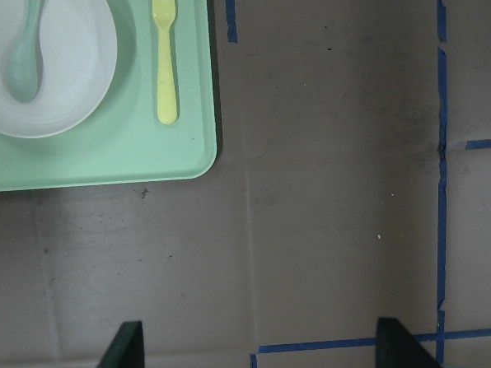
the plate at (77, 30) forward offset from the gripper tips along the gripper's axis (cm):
27.8
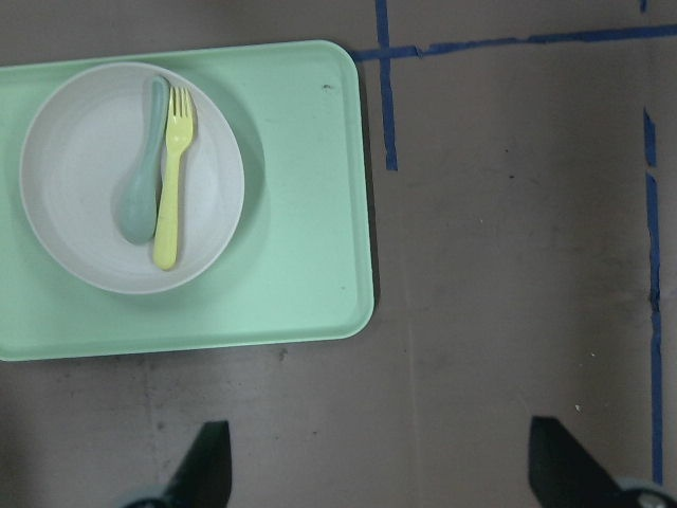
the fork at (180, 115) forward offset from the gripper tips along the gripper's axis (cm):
28.9
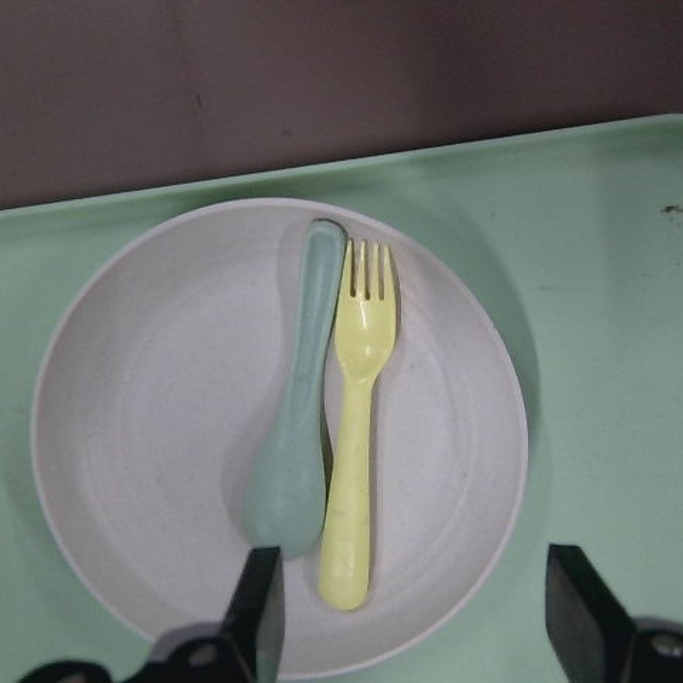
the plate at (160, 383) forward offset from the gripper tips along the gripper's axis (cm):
12.1
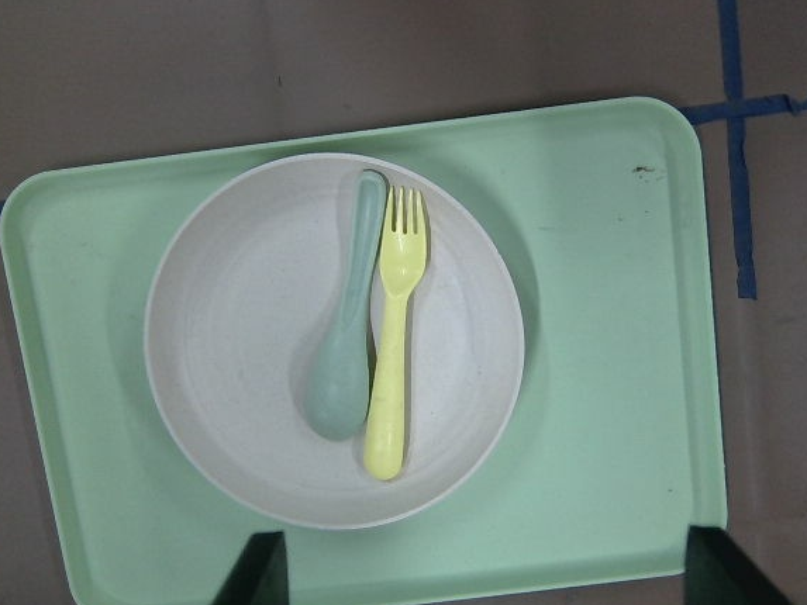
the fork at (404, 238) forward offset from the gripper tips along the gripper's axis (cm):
19.2
